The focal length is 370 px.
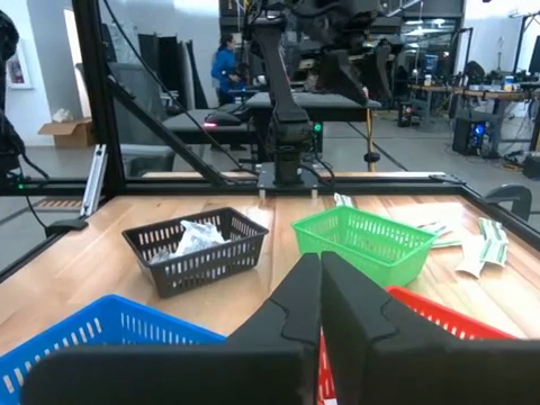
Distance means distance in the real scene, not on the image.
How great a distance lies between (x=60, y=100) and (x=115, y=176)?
4.089m

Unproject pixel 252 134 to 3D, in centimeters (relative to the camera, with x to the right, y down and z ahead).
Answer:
(-5.8, -23.4, 126.9)

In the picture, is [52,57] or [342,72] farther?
[52,57]

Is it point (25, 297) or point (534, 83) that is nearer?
point (25, 297)

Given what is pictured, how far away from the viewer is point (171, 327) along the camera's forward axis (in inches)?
11.83

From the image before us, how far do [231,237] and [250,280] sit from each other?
0.105 m

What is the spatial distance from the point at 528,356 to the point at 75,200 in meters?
0.880

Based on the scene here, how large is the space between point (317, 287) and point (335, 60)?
0.461 m

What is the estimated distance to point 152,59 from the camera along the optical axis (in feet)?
10.147

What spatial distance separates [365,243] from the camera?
1.708 feet

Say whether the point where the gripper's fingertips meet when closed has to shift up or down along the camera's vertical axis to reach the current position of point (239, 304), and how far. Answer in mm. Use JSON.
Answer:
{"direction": "down", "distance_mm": 95}

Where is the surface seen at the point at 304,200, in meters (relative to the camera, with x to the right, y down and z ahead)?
(0.070, -0.003, 0.732)

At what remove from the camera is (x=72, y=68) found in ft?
14.079

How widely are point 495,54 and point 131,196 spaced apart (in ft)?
13.655

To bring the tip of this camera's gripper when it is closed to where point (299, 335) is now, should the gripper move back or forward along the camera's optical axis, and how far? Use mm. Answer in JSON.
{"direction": "back", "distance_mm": 49}

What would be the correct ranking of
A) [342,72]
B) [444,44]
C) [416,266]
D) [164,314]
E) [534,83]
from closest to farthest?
[164,314]
[416,266]
[342,72]
[534,83]
[444,44]

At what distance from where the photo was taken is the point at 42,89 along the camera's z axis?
397.0cm

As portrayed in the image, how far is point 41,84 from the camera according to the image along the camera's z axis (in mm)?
3956

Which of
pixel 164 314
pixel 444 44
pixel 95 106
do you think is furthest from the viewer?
pixel 444 44

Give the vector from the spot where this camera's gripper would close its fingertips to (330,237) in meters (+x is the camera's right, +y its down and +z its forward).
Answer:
(0.072, 0.033, 0.425)

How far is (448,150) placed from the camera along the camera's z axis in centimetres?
389.4

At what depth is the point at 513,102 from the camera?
136.34 inches

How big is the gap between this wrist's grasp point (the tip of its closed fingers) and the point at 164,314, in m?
0.237

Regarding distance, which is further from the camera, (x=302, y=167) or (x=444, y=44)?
(x=444, y=44)

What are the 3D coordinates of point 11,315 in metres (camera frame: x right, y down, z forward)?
(-0.280, 0.123, 0.408)

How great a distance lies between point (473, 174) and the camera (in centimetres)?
317.2

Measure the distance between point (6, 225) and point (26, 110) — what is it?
1.938 m
